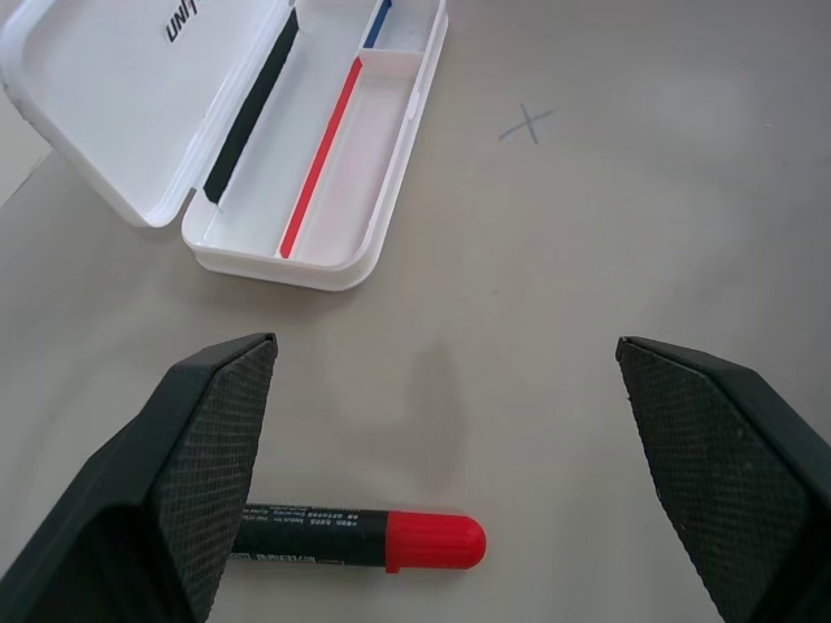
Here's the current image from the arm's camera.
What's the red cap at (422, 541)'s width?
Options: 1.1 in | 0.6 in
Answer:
0.6 in
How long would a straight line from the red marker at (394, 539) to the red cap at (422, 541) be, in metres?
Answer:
0.009 m
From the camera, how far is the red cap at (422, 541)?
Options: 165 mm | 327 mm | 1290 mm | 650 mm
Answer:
165 mm
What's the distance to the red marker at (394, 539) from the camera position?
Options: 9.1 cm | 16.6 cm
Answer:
16.6 cm
